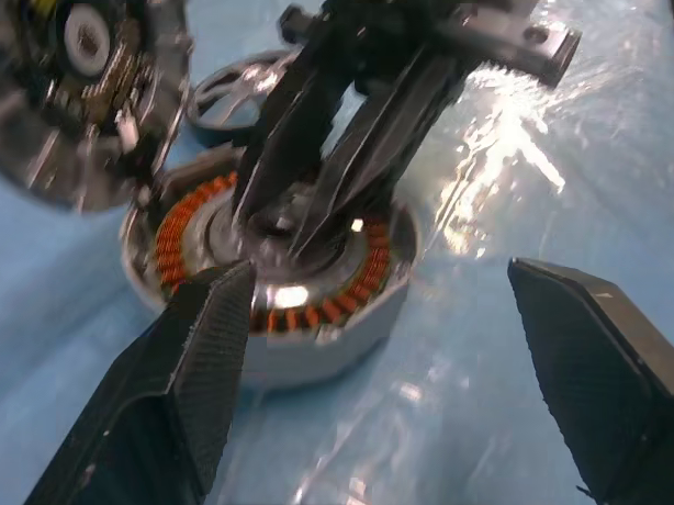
Operator: Does pixel (x=616, y=251) or pixel (x=324, y=437) sit farther from the camera? Reply in plain English.
Robot: It would be pixel (x=616, y=251).
Operator: how far behind pixel (x=0, y=104), depth-wise, is pixel (x=318, y=249)? Reply in plain English.
Robot: My estimate is 4.1 cm.
Operator: Between pixel (x=325, y=302) and pixel (x=0, y=104), how far is it? Reply in plain English.
Robot: Estimated: 8.4 cm.
Operator: Could you estimate how far pixel (x=282, y=480) is from the camera? Reply in plain English.
Robot: It's 11.6 cm away.
